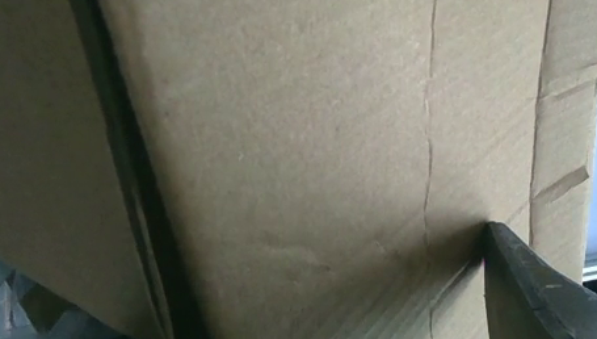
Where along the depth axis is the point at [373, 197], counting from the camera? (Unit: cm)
About 9.6 centimetres.

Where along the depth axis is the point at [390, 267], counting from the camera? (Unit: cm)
About 10.6 centimetres.

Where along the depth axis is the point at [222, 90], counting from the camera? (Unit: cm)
About 7.0 centimetres.

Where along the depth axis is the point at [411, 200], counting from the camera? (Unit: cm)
About 10.4 centimetres.

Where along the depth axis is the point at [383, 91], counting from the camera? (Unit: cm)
About 8.9 centimetres.

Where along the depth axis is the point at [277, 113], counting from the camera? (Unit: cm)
About 7.7 centimetres.

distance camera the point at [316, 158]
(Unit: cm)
About 8.4 centimetres.

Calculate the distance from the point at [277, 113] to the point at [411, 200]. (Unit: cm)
About 3.9 centimetres.

